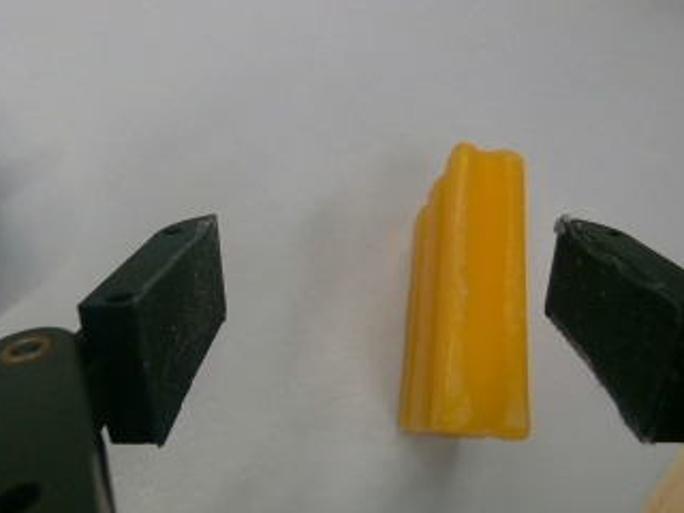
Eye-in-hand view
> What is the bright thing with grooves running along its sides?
It's a yellow-orange block with a ridged shape.
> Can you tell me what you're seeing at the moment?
I see a grooved yellow-orange block on a pale surface, between the two black jaws of my gripper.
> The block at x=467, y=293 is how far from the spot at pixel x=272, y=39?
20.8 cm
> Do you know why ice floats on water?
Ice floats because water expands as it freezes, making ice less dense than liquid water.
